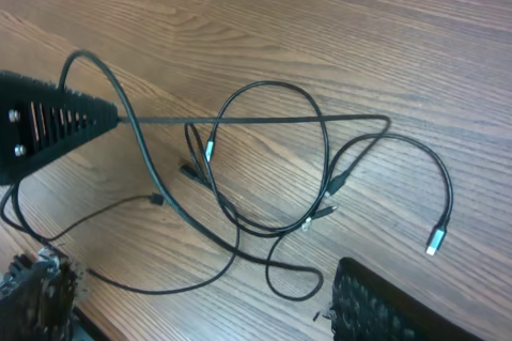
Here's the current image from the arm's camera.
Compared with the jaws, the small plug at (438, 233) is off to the right.
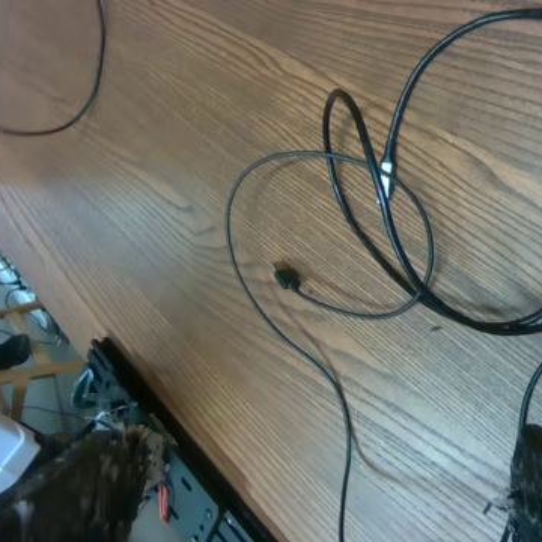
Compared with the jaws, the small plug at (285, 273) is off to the left.
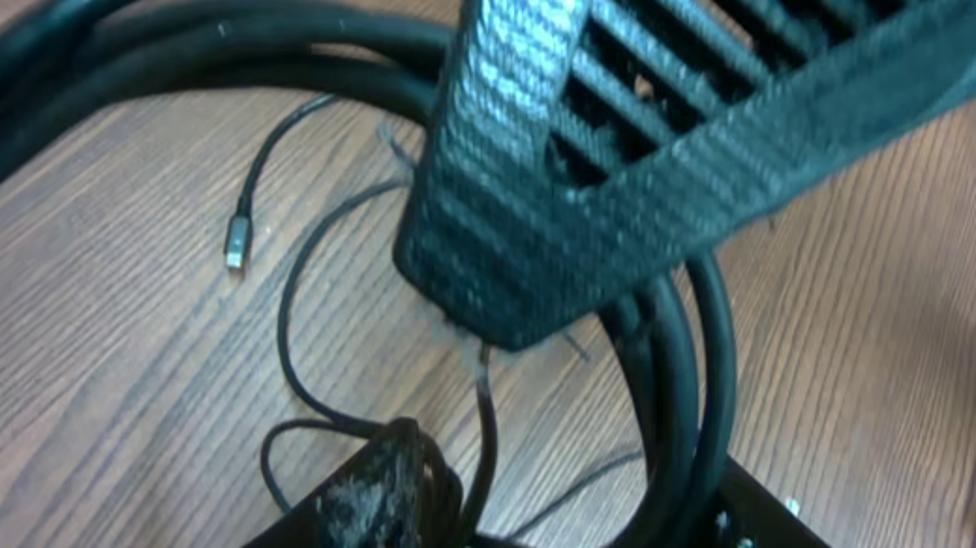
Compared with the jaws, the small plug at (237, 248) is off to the left.
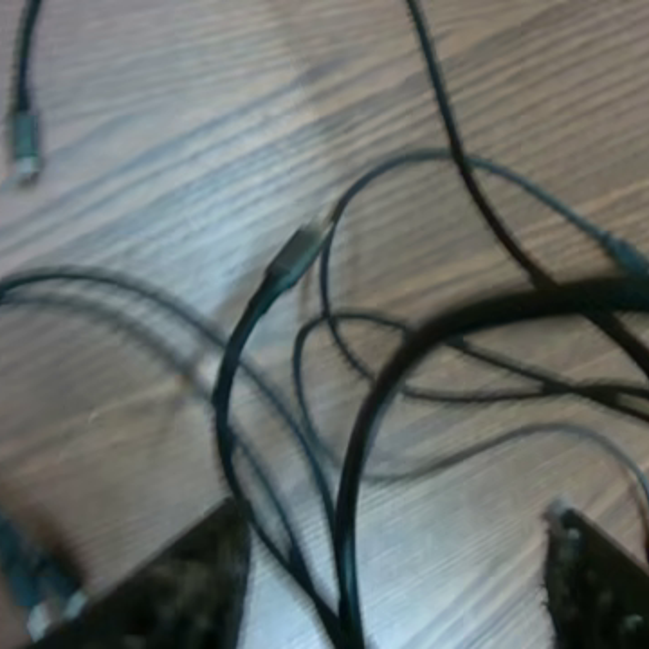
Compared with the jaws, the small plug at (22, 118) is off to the left.
